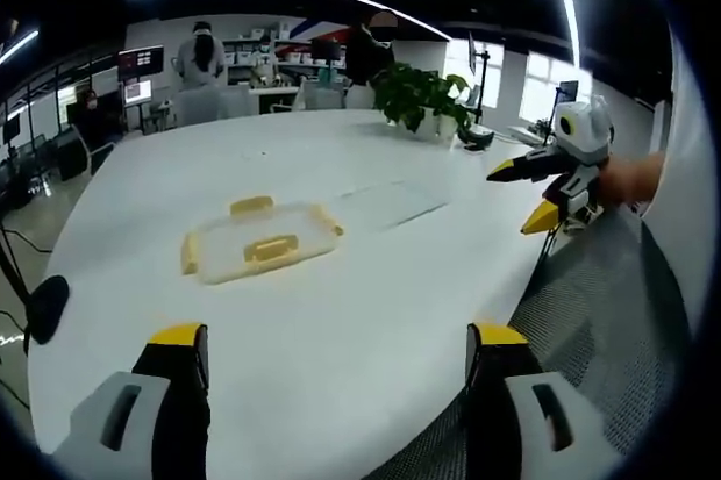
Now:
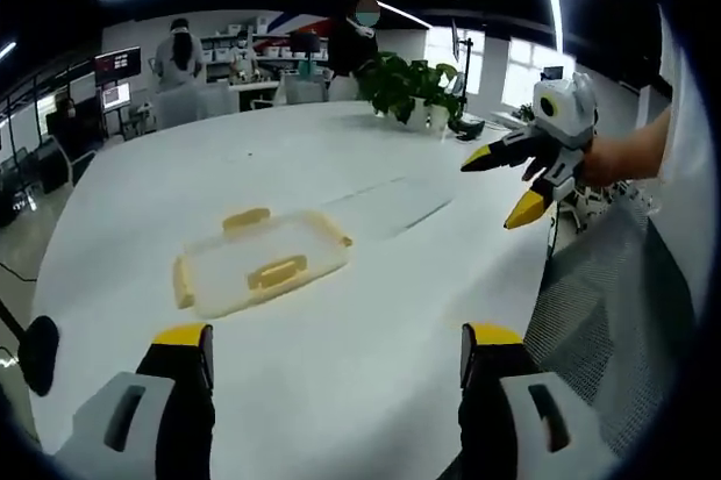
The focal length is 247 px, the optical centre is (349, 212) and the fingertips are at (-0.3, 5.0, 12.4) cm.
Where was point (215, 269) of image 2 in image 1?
[219, 245]
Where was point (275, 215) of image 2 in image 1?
[277, 204]
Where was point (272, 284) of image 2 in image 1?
[266, 258]
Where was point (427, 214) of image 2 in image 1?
[419, 213]
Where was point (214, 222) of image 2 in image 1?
[223, 206]
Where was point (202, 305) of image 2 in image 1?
[204, 272]
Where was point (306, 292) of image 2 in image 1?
[298, 269]
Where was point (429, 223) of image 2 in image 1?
[422, 222]
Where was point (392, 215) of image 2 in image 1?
[387, 212]
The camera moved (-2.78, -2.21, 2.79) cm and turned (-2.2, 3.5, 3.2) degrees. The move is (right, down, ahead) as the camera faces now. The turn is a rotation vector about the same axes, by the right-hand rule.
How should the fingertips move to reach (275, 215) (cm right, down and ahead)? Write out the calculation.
In image 1: (277, 204)
Lens distortion: small
Without the rotation = (277, 204) rotated by (2.2, -3.5, -3.2) degrees = (260, 199)
Parallax in y = 199 - 215 = -16 px
Pixels from centre = 199 - 212 = -13 px
Depth = (focal length · move down - pixels from centre · move ahead) / parallax = (247 · (-2.21) - (-13) · 2.79) / (-16) = (-545.87 - (-36.27)) / (-16) = -509.6 / (-16) = 31.9 cm
Right of the camera ≈ -9.9 cm
Down from the camera ≈ 0.5 cm
From the fingertips = (right, down, depth) - fingertips = (-9.9, 0.5, 31.9) - (-0.3, 5.0, 12.4) = (-9.6, -4.5, 19.5) cm
If I closed now, would that point be between the fingertips? no
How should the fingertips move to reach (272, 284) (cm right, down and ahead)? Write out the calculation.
In image 1: (266, 258)
Lens distortion: small
Without the rotation = (266, 258) rotated by (2.2, -3.5, -3.2) degrees = (252, 254)
Parallax in y = 254 - 284 = -30 px
Pixels from centre = 254 - 212 = 42 px
Depth = (focal length · move down - pixels from centre · move ahead) / parallax = (247 · (-2.21) - 42 · 2.79) / (-30) = (-545.87 - 117.18) / (-30) = -663.05 / (-30) = 22.1 cm
Right of the camera ≈ -7.3 cm
Down from the camera ≈ 6.9 cm
From the fingertips = (right, down, depth) - fingertips = (-7.3, 6.9, 22.1) - (-0.3, 5.0, 12.4) = (-7.0, 1.9, 9.7) cm
If I closed now, would that point be between the fingertips? no
